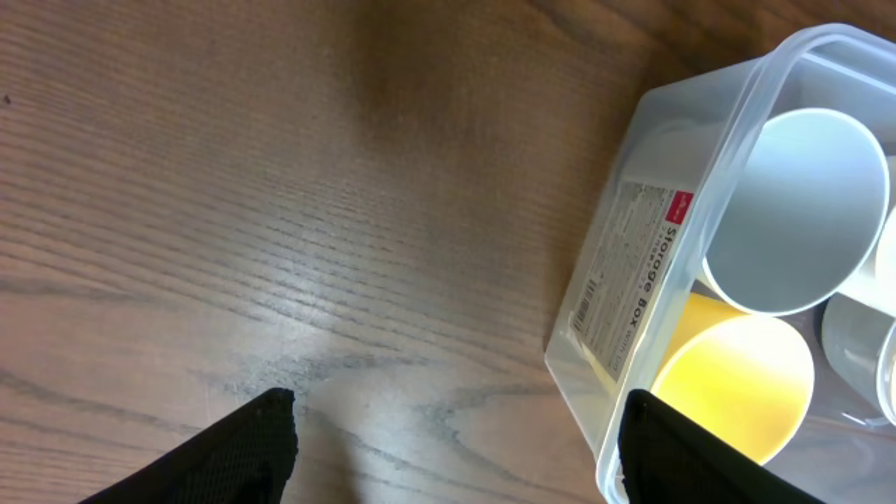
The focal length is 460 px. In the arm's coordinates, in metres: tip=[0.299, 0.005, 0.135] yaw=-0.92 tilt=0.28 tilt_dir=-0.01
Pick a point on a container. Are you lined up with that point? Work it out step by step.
Container: pixel (829, 69)
Going straight down, the gripper lands at: (401, 251)
Gap right in the image ≈ 0.144 m
Gap up in the image ≈ 0.082 m
Image right, in the arm's axes = (cos(yaw), sin(yaw)) = (cos(-0.92), sin(-0.92)) = (0.606, -0.796)
Image up, in the arm's axes = (-sin(yaw), cos(yaw)) = (0.796, 0.606)
Move = gap right × image right + gap up × image up = 0.144 × (0.606, -0.796) + 0.082 × (0.796, 0.606) = (0.153, -0.065) m
New position = tip + move = (0.299, 0.005) + (0.153, -0.065) = (0.452, -0.060) m
Length of the move = √(0.153² + (-0.065)²) = 0.166 m
Lined up (within 0.02 m)? 0.166 ≥ 0.02, so no
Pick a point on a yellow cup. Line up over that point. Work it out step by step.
Yellow cup: pixel (735, 378)
Going straight down, the gripper lands at: (401, 251)
Gap right in the image ≈ 0.145 m
Gap up in the image ≈ -0.047 m
Image right, in the arm's axes = (cos(yaw), sin(yaw)) = (cos(-0.92), sin(-0.92)) = (0.606, -0.796)
Image up, in the arm's axes = (-sin(yaw), cos(yaw)) = (0.796, 0.606)
Move = gap right × image right + gap up × image up = 0.145 × (0.606, -0.796) + (-0.047) × (0.796, 0.606) = (0.050, -0.144) m
New position = tip + move = (0.299, 0.005) + (0.050, -0.144) = (0.349, -0.139) m
Length of the move = √(0.050² + (-0.144)²) = 0.152 m
Lined up before the move (within 0.02 m)? 0.152 ≥ 0.02, so no
